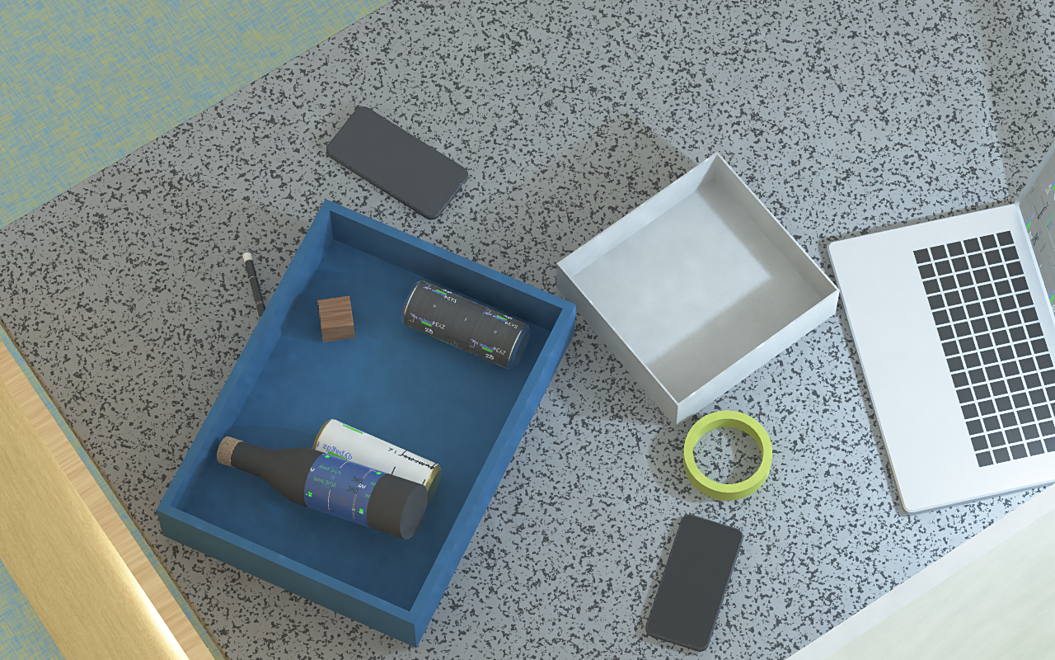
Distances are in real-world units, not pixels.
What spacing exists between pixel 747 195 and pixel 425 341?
15.30 inches

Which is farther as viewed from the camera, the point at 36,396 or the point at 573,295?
the point at 573,295

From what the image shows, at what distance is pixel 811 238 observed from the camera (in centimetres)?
387.6

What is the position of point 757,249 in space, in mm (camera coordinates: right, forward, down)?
(254, 3867, -89)

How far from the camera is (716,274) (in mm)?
3855

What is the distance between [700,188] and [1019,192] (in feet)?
1.166

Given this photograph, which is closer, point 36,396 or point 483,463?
point 36,396

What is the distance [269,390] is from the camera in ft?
12.461

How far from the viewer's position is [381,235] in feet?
12.483

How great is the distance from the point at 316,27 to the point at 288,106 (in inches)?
41.65

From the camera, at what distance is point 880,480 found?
12.331 feet

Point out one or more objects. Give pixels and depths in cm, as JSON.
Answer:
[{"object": "pencil", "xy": [254, 283], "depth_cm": 384.5}, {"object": "phone", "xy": [694, 582], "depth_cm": 370.2}]

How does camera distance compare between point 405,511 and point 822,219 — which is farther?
point 822,219

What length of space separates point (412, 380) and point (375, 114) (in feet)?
1.071

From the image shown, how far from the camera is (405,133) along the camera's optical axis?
392.1 cm

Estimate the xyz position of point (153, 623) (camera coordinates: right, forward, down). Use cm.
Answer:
(-36.0, 336.8, 28.2)

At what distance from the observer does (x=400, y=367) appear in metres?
3.809

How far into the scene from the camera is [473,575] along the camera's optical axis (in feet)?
12.186
